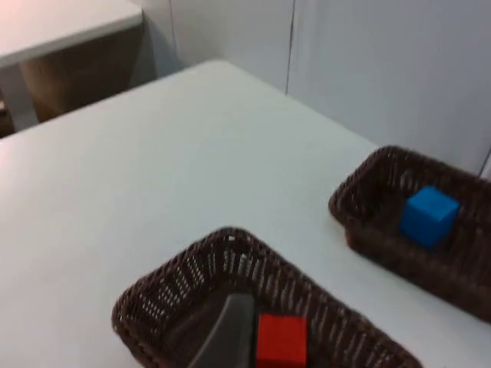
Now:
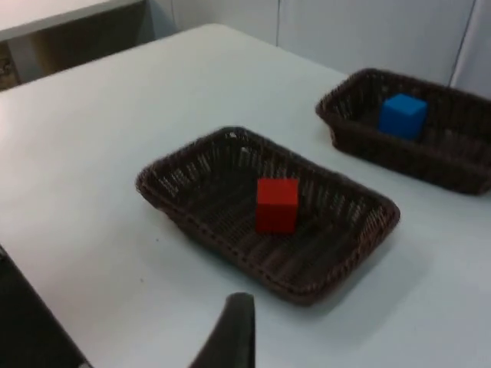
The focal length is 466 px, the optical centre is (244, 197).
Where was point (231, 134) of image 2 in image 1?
[230, 237]
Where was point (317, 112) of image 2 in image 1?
[331, 210]
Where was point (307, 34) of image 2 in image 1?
[321, 88]
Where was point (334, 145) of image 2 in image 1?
[347, 244]
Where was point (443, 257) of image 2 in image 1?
out of view
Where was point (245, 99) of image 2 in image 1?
[249, 168]
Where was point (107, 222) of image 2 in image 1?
[78, 351]
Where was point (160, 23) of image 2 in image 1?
[160, 47]
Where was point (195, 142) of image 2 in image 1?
[187, 249]
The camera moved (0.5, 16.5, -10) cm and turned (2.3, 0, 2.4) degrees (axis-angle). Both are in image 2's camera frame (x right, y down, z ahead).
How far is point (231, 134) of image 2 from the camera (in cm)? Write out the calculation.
In image 1: (230, 237)
Lens distortion: small
Corrected for the turn = (230, 237) rotated by (-2.3, 0, -2.4) degrees = (232, 256)
Disparity in y = 256 - 134 = 122 px
Pixels from centre = 256 - 197 = 59 px
Depth = (focal length * move down - pixels from centre * move ahead) / disparity = (466 * 16.5 - 59 * (-10)) / 122 = (7689 - (-590)) / 122 = 8279 / 122 = 67.9 cm
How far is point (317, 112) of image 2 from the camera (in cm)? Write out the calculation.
In image 1: (331, 210)
Lens distortion: small
Corrected for the turn = (331, 210) rotated by (-2.3, 0, -2.4) degrees = (332, 225)
Disparity in y = 225 - 112 = 113 px
Pixels from centre = 225 - 197 = 28 px
Depth = (focal length * move down - pixels from centre * move ahead) / disparity = (466 * 16.5 - 28 * (-10)) / 113 = (7689 - (-280)) / 113 = 7969 / 113 = 70.5 cm
